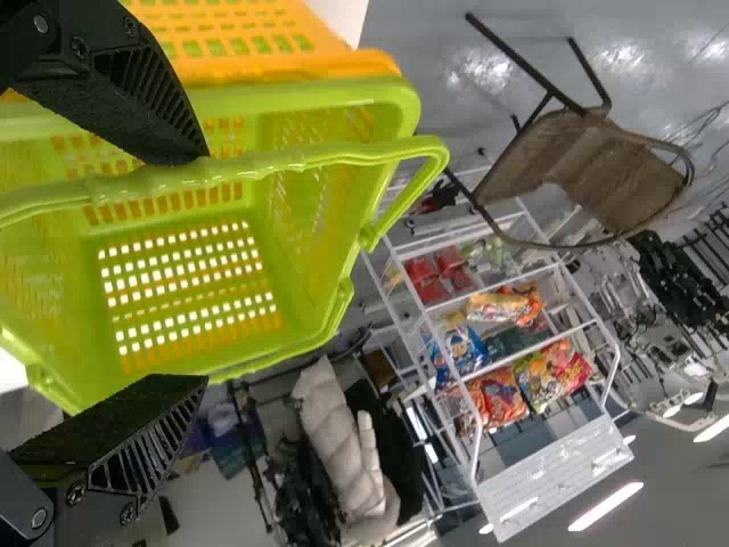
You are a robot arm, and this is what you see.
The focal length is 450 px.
Farther one, the slim green handle at pixel [343, 153] or point [485, 353]?
Options: point [485, 353] | the slim green handle at pixel [343, 153]
Answer: point [485, 353]
Which sits closer to the camera, point [647, 237] or point [559, 199], in this frame?
Options: point [647, 237] | point [559, 199]
Answer: point [559, 199]
I'd like the distance from the camera to point [259, 33].
Options: 51 centimeters | 24 centimeters
Answer: 24 centimeters
